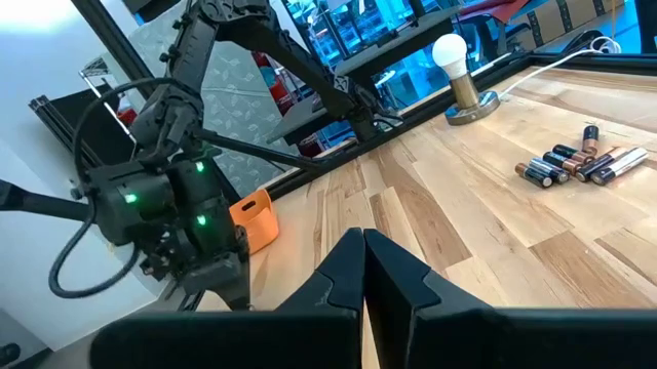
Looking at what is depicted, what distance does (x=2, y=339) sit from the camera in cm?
265.4

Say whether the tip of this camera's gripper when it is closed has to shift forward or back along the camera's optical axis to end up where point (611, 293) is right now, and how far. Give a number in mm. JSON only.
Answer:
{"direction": "forward", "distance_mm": 126}

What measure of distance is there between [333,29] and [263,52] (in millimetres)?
2895

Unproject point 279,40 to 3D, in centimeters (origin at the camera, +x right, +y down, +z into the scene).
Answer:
(-9.0, -24.6, 56.0)

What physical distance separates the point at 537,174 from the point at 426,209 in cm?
13.5

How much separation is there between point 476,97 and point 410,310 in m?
0.645

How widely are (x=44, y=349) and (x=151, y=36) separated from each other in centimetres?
269.2

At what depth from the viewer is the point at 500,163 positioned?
0.448 meters

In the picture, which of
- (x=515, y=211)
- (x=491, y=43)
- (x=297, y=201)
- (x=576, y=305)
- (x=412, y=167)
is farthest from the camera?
(x=491, y=43)

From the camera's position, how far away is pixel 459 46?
0.583 m

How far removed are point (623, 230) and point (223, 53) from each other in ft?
7.531

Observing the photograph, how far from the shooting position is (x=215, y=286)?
34.2cm

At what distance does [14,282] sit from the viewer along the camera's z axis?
250.0 cm

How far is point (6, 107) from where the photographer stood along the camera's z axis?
2.215 meters

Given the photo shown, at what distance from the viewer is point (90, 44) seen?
8.507 feet

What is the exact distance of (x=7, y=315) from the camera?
2.608 metres

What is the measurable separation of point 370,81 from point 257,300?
89.9 cm

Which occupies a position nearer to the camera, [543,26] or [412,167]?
[412,167]

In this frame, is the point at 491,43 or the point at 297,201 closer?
the point at 297,201

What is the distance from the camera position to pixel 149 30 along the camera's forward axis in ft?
6.838

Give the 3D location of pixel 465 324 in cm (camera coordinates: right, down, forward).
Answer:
(1.7, 1.8, 4.2)

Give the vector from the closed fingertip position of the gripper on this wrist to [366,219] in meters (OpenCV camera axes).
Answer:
(0.040, 0.032, 0.391)

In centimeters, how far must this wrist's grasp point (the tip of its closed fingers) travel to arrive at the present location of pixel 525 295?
22.5

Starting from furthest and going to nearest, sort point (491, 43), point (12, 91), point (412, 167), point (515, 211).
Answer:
point (491, 43) > point (12, 91) > point (412, 167) > point (515, 211)

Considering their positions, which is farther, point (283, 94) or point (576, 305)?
point (283, 94)

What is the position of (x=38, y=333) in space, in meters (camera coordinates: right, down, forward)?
(-2.390, 1.196, 2.683)

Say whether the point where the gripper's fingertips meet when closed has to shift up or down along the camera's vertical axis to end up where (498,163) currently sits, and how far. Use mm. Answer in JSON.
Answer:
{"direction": "up", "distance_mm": 50}
